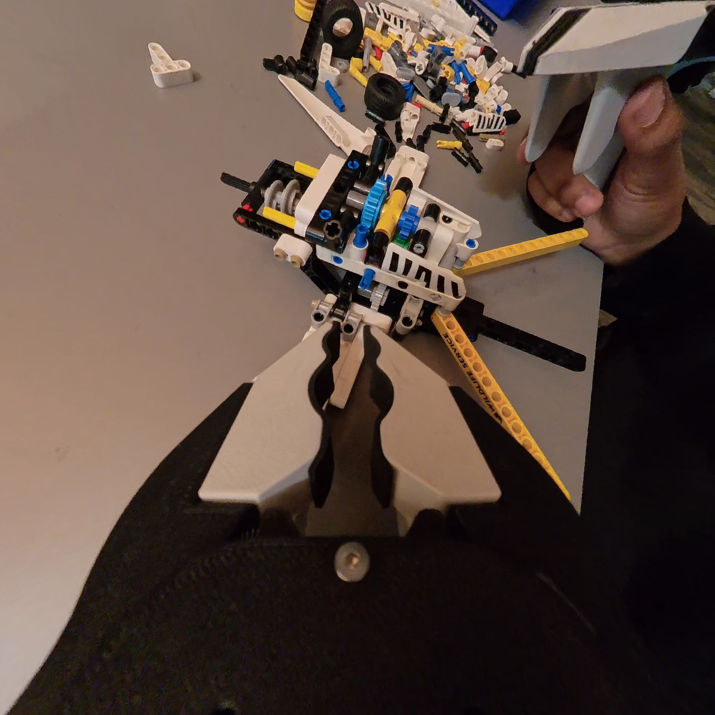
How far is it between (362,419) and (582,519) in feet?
0.553

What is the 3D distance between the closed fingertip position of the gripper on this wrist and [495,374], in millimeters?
98

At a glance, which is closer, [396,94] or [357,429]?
[357,429]

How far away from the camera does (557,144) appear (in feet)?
0.648

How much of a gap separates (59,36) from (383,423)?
11.25 inches

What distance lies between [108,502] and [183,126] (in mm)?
204

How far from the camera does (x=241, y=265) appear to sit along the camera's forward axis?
163mm

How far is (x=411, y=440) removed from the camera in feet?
0.252

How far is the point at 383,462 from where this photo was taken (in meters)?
0.073

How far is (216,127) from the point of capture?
18.5cm

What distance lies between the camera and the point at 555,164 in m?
0.201

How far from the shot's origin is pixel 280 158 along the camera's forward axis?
0.192 metres

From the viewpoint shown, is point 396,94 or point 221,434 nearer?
point 221,434

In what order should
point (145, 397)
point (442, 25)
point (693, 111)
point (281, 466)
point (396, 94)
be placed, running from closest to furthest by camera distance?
point (281, 466) → point (145, 397) → point (396, 94) → point (442, 25) → point (693, 111)

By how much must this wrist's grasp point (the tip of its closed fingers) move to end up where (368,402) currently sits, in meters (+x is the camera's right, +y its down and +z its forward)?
(0.006, 0.039, 0.007)

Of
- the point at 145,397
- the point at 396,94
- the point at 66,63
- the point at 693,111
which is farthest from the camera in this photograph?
the point at 693,111

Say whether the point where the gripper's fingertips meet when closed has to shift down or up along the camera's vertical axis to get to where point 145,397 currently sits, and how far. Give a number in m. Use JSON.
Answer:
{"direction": "down", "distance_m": 0.032}

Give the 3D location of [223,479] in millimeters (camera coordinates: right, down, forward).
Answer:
(-30, 27, 67)

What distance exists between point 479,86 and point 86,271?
13.34 inches

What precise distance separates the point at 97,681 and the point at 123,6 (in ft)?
1.078

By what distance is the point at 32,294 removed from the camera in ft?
0.432

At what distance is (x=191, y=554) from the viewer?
0.179 feet

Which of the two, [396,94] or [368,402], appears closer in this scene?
[368,402]

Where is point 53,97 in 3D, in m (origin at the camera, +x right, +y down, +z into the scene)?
(-0.163, -0.139, 0.161)

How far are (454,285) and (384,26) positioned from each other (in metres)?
0.288

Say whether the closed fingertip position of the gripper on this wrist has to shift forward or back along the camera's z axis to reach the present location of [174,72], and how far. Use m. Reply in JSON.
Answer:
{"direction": "forward", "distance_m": 0.028}

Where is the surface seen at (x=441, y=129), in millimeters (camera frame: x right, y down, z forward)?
(68, -184, 242)
